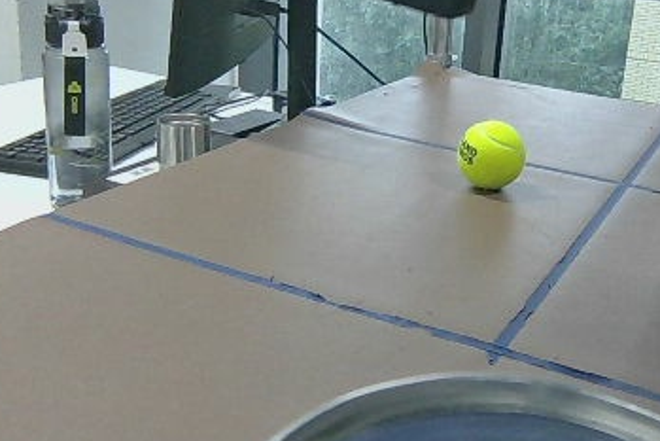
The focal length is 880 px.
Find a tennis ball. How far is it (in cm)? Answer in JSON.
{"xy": [490, 148], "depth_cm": 85.0}
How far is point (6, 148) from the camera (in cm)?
115.9
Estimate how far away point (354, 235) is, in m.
0.741
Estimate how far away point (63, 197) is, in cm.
100.2
